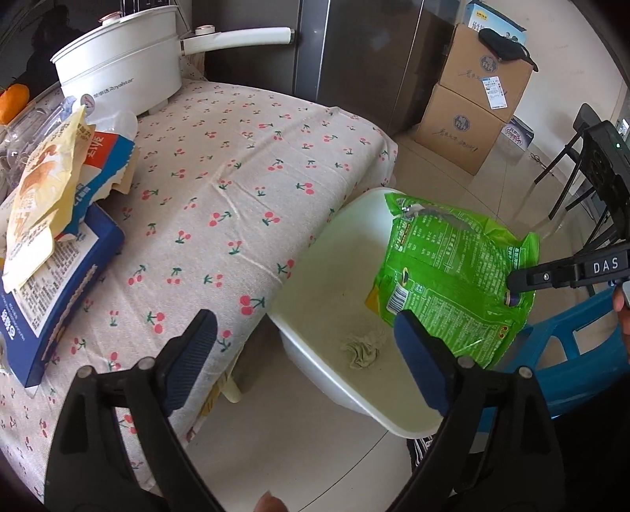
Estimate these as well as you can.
Give me the range from the camera to the bag at (453, 276). Measure in m.
=> 0.17
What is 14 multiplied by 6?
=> 84
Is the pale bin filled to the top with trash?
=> No, the bin is nearly empty.
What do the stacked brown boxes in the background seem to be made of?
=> They seem to be made of cardboard.
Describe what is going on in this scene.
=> A gripper is holding a bright green package over a pale bin that has a crumpled piece of paper or tissue inside. Beside it is a table with a cherry-print cover, holding a white pot and some opened packaging. Brown boxes, a dark chair and a blue plastic seat can be seen around the tiled floor.
Estimate how far from the lens the spot at (106, 166) is. Measure in m.
=> 0.14
Where along the depth axis is the cherry-print cloth at (236, 166), counting from the camera, in m?
=> 0.20
